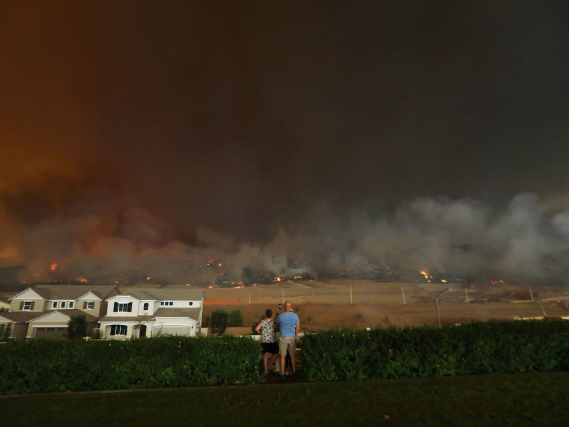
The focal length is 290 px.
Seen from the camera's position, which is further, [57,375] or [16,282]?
[16,282]

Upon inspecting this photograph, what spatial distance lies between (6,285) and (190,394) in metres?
93.1

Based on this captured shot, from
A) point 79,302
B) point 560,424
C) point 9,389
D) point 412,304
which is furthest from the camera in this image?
point 412,304

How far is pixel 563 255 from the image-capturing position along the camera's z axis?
42432 mm

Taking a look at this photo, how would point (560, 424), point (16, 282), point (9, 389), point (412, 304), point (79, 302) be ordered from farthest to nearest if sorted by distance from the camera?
point (16, 282)
point (412, 304)
point (79, 302)
point (9, 389)
point (560, 424)

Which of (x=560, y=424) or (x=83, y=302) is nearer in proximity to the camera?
(x=560, y=424)

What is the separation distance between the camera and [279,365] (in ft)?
36.2

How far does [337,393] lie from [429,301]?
58.7 metres

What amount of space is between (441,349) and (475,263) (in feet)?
203

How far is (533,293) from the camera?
1754 inches

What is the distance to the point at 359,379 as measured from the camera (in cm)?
980

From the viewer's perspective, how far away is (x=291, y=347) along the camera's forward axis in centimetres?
1016

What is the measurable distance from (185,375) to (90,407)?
3.04m

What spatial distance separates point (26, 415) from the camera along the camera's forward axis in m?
6.38

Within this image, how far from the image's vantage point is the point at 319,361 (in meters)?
9.99

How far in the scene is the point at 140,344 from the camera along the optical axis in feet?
31.7

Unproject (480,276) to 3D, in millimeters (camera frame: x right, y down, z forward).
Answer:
(38237, 12464, 58171)

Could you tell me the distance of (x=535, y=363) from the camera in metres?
11.3

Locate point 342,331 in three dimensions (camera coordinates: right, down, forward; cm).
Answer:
(208, 430, 1057)

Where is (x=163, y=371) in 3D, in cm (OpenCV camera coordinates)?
(-401, 524, 939)

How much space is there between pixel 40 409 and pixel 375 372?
31.5 feet

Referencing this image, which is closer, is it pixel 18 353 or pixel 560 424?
pixel 560 424

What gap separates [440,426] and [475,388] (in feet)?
11.3
